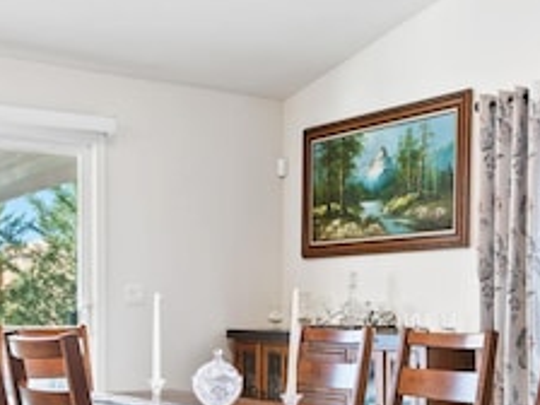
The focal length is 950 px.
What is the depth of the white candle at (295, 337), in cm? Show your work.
Opposite edges: (298, 289), (291, 395)
Real size ≈ 30.3 cm
Size in the image = √((298 − 291)² + (395 − 289)²) = 106 px
Depth = focal length × real size / size in the image = 950 × 30.3 / 106 = 271.6 cm
